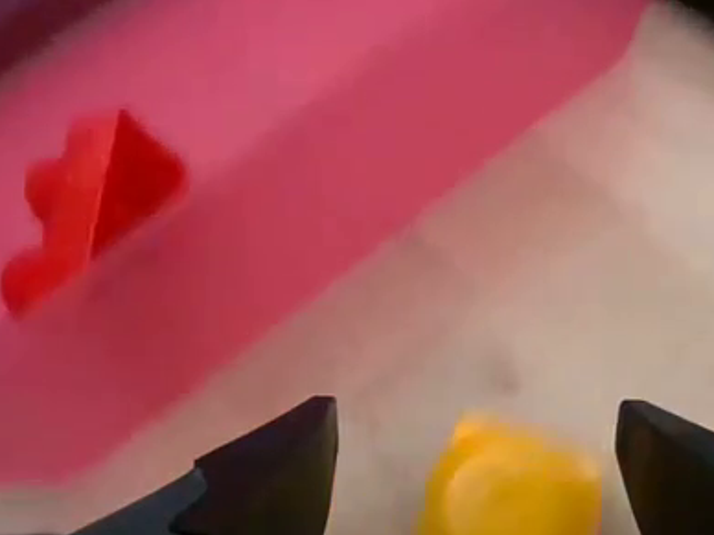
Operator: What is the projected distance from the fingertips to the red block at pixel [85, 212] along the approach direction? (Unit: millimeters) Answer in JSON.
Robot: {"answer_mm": 68}
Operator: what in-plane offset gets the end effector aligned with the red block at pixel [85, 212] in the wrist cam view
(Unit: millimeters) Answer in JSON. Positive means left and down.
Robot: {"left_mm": 106, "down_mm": -25}
